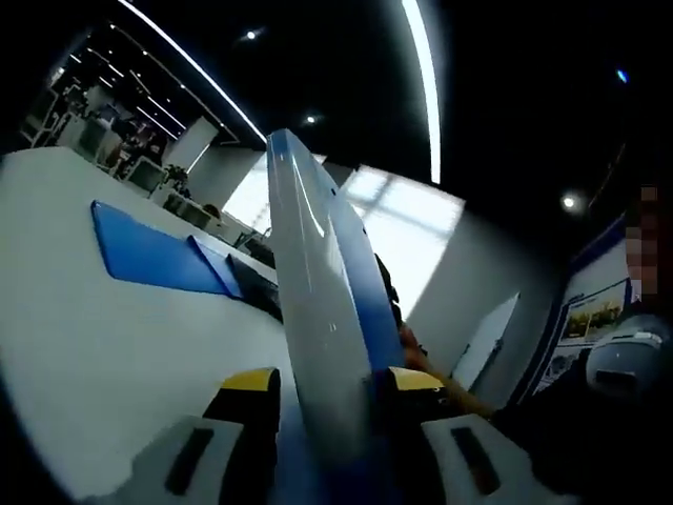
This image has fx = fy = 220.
Looking at this photo, what's the depth of pixel <264, 253> in meters? Leave out the unit.

3.19

Pixel <187, 127> — depth in meters? Leave out the unit.

4.58

depth of pixel <429, 217>
Measure in meters. Leave out the unit.

2.66

